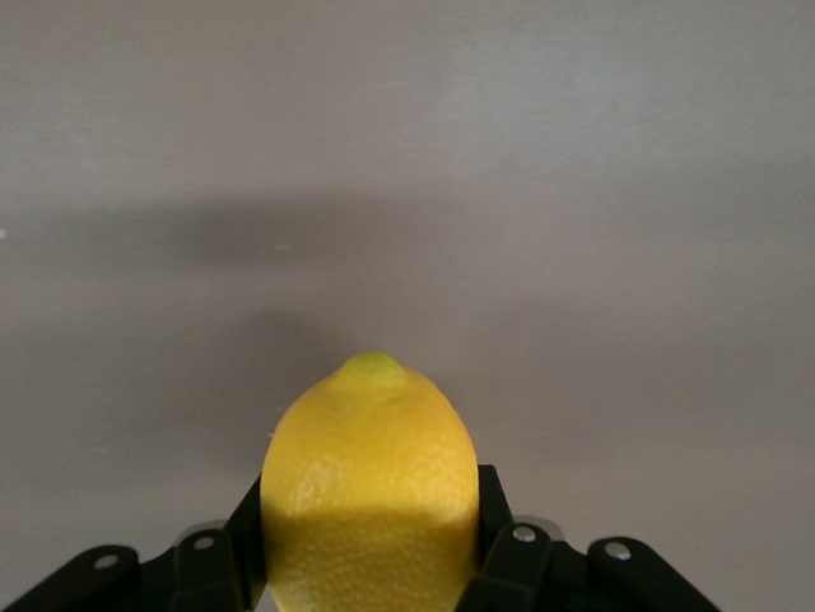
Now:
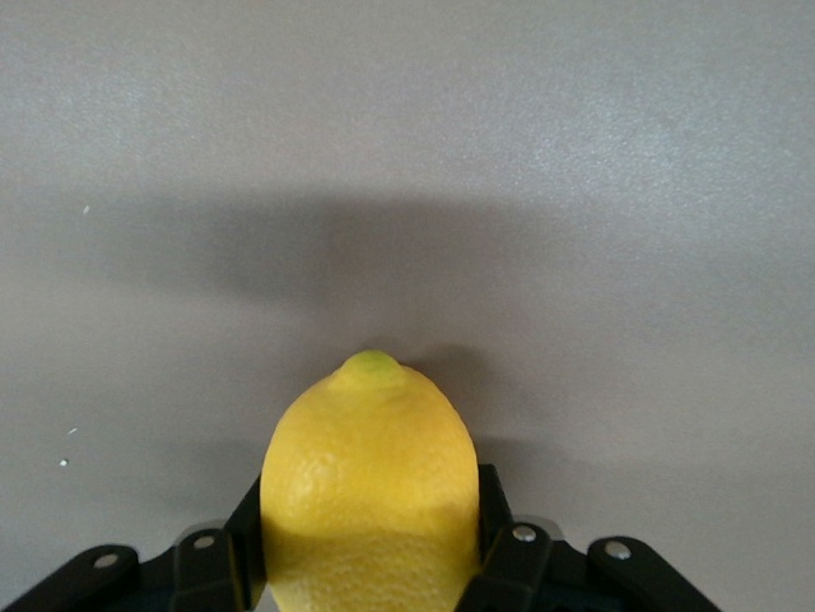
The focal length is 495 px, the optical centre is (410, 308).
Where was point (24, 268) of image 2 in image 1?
[234, 298]
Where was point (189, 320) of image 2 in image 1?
[364, 315]
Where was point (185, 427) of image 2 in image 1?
hidden
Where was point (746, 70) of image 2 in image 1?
[716, 101]
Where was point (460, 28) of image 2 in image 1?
[539, 94]
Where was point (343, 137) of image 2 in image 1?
[466, 173]
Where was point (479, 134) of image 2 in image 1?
[557, 160]
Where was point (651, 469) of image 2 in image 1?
[684, 358]
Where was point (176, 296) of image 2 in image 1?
[353, 299]
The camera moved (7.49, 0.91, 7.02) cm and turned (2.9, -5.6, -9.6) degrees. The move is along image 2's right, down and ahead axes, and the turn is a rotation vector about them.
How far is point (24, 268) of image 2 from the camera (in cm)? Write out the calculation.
Match in image 1: (234, 298)
Lens distortion: small
Corrected for the turn = (234, 298) rotated by (-2.9, 5.6, 9.6) degrees = (289, 299)
Shift in x = 289 - 24 = 265 px
Pixels from centre = 289 - 410 = -121 px
Depth = (focal length · move right - pixels from centre · move ahead) / shift = (495 · 7.49 - (-121) · 7.02) / 265 = (3707.55 - (-849.42)) / 265 = 4556.97 / 265 = 17.2 cm
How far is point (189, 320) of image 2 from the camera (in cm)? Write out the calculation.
Match in image 1: (364, 315)
Lens distortion: small
Corrected for the turn = (364, 315) rotated by (-2.9, 5.6, 9.6) degrees = (410, 336)
Shift in x = 410 - 189 = 221 px
Pixels from centre = 410 - 410 = 0 px
Depth = (focal length · move right - pixels from centre · move ahead) / shift = (495 · 7.49 - 0 · 7.02) / 221 = (3707.55 - 0) / 221 = 3707.55 / 221 = 16.8 cm
